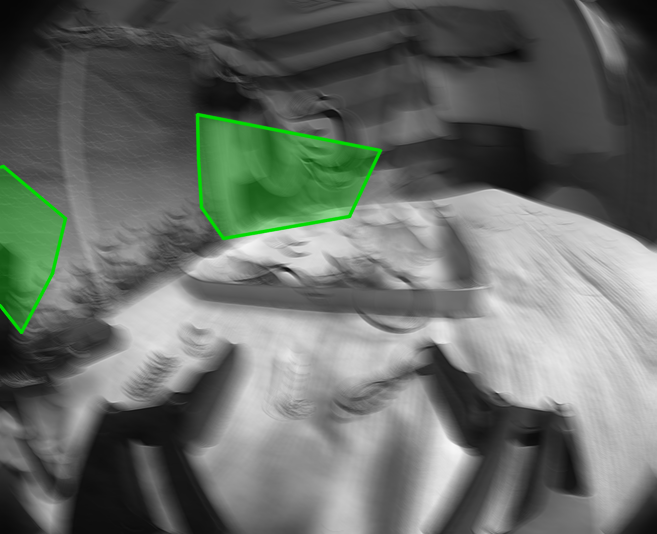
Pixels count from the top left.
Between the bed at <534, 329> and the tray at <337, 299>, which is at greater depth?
The tray
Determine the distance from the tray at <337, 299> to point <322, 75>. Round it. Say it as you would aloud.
Sixty-six inches
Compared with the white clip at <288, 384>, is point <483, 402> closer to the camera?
Yes
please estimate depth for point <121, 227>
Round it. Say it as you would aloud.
Twenty-six inches
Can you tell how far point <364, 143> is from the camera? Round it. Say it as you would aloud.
Fifty-two inches
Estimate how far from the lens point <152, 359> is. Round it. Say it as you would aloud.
Eight inches
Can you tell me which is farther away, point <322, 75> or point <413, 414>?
Point <322, 75>
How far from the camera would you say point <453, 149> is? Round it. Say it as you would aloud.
Fifty inches
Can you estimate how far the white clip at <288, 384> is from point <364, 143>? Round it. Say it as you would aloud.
Fifty-seven inches
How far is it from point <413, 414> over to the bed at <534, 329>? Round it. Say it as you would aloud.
Five inches
